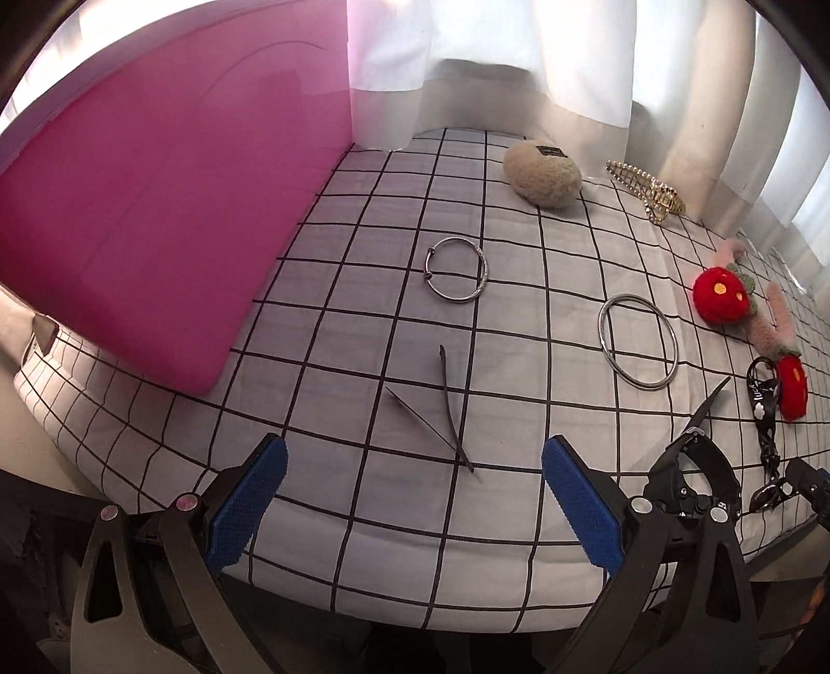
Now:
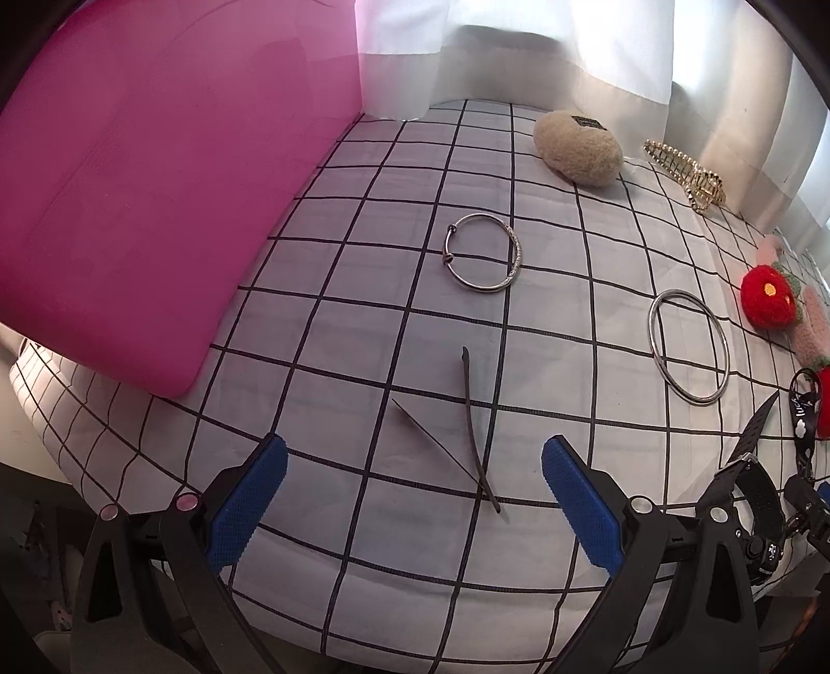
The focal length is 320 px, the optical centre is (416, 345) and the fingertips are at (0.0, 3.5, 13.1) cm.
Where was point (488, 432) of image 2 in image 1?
[462, 411]
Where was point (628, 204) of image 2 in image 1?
[586, 221]
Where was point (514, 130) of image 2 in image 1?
[487, 158]
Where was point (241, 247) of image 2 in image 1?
[253, 266]
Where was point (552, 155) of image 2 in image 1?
[517, 182]
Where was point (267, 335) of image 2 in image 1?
[280, 340]
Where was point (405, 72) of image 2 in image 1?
[392, 107]
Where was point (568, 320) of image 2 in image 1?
[526, 322]
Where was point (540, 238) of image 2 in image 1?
[505, 256]
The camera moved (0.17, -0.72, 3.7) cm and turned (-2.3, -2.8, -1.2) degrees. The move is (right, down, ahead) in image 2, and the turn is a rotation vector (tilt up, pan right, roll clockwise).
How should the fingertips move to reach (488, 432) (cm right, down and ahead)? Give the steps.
Same point in image 1: (462, 411)
Lens distortion: small
With the camera's turn undone = (462, 411) rotated by (2.3, 2.8, 1.2) degrees = (476, 399)
Parallax in y = 399 - 432 = -33 px
Pixels from centre = 399 - 345 = 54 px
Depth = (focal length · move down - pixels from centre · move ahead) / parallax = (320 · (-0.72) - 54 · 3.7) / (-33) = (-230.4 - 199.8) / (-33) = -430.2 / (-33) = 13.0 cm
Right of the camera ≈ 3.1 cm
Down from the camera ≈ 3.7 cm
From the fingertips = (right, down, depth) - fingertips = (3.1, 3.7, 13.0) - (0.0, 3.5, 13.1) = (3.1, 0.2, -0.1) cm
Between the fingers? maybe
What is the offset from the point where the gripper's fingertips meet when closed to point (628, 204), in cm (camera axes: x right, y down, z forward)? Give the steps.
Same point in image 1: (586, 221)
Lens distortion: too large to triangulate
Depth ≈ 17.7 cm
Right of the camera ≈ 15.3 cm
Down from the camera ≈ -10.2 cm
From the fingertips = (right, down, depth) - fingertips = (15.3, -10.2, 17.7) - (0.0, 3.5, 13.1) = (15.3, -13.7, 4.6) cm
Between the fingers? no
